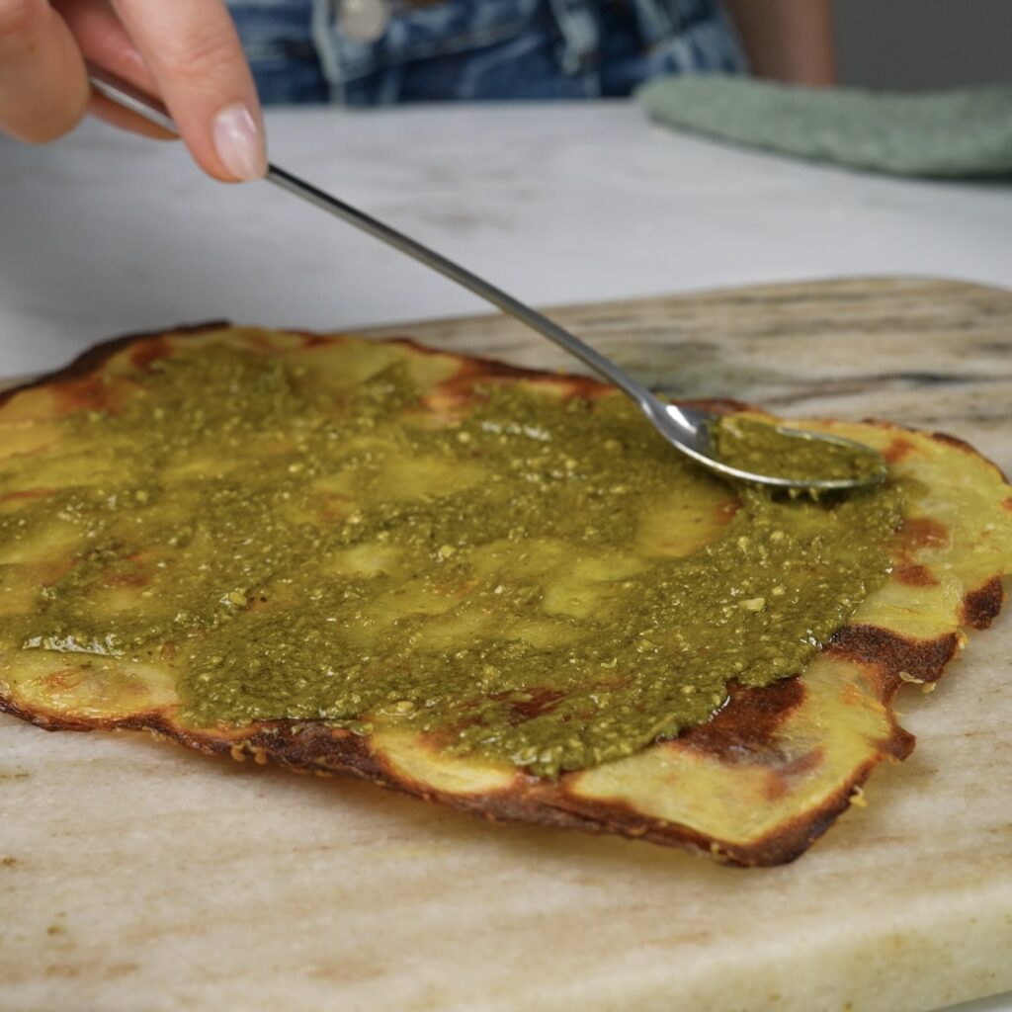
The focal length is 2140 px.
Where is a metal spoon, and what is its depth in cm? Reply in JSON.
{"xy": [659, 411], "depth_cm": 39.4}
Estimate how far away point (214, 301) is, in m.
0.52
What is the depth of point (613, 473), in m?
0.38
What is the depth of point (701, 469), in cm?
38.6
